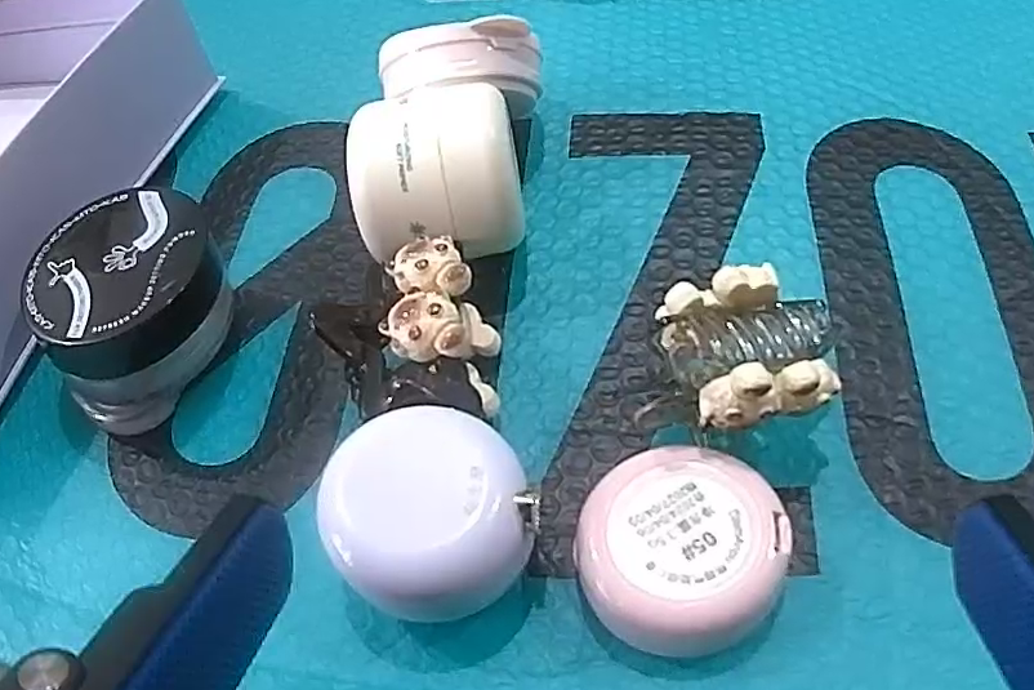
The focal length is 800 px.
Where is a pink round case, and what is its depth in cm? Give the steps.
Position in the image: (680, 551)
Edge pixels: (575, 553), (792, 553)
Apparent size = 792 - 575 = 217 px
True size ≈ 4.9 cm
Depth = focal length * true size / apparent size = 800 * 4.9 / 217 = 18.1 cm
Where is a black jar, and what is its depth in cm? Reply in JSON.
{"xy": [132, 306], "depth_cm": 18.8}
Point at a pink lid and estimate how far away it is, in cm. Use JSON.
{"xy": [457, 58], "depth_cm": 24.1}
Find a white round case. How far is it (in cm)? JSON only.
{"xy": [422, 512], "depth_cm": 16.0}
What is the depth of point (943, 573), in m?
0.18
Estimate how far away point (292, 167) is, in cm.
28.2
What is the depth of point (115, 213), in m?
0.21
